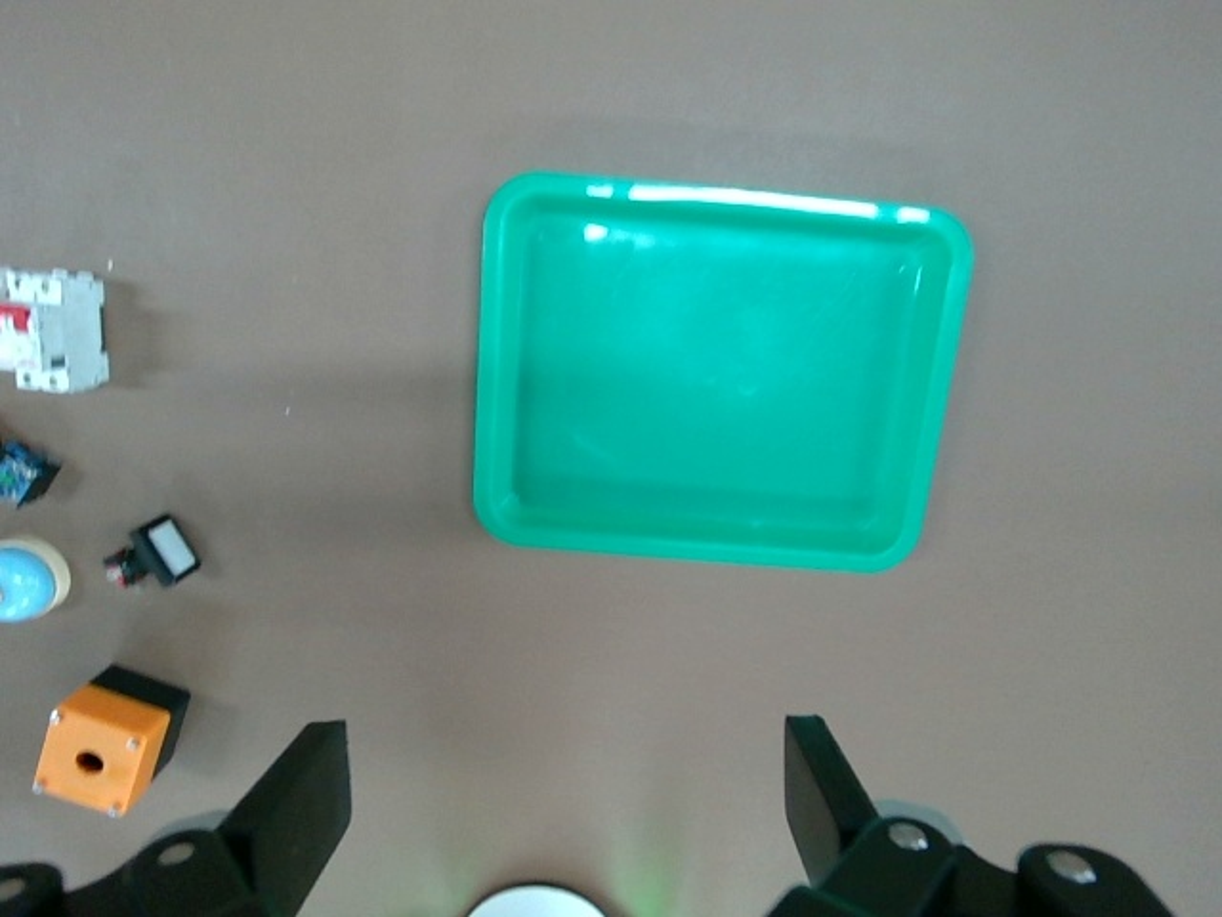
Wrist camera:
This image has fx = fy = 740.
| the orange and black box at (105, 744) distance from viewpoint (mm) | 548 |
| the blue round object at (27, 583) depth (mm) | 554 |
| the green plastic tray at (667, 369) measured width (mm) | 334 |
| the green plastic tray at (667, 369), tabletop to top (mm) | 25 |
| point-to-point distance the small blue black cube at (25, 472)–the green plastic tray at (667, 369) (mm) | 477 |
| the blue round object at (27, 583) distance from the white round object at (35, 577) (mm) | 6 |
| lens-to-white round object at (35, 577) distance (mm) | 557 |
